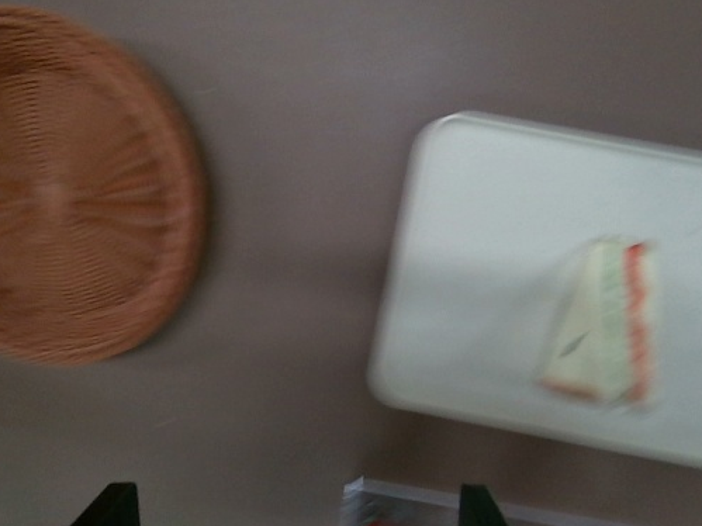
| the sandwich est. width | 81 mm |
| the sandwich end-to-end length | 149 mm |
